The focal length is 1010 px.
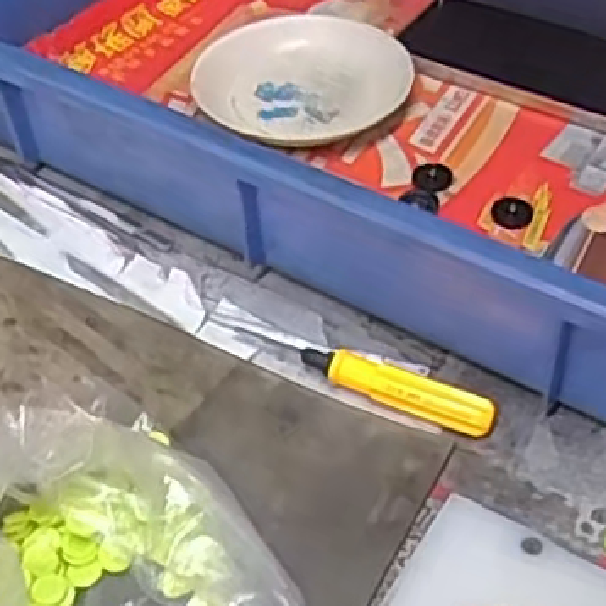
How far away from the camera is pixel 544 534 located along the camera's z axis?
1.204 feet

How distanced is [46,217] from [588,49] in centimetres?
31.3

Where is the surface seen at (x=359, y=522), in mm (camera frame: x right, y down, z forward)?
(21, 82, 375)

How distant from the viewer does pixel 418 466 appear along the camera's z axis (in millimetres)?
390

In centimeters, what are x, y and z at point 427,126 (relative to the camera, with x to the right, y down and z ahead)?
(6.6, -9.3, 53.8)

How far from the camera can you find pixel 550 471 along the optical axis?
15.32 inches

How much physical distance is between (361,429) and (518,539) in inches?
3.03

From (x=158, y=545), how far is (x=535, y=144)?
292 mm

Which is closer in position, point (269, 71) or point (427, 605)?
point (427, 605)

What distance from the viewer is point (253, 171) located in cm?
40.8

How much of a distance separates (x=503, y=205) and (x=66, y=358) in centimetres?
21.7

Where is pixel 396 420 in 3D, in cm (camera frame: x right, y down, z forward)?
(3.8, 4.8, 40.6)

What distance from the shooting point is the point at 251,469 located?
0.395 m

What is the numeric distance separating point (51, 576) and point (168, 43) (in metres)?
0.356

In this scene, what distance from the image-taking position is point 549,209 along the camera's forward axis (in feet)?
1.603

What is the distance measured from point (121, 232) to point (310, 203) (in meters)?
0.129

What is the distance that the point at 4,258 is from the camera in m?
0.480

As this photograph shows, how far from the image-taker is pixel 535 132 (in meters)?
0.533

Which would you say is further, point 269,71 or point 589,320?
point 269,71

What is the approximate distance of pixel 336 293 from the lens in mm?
450
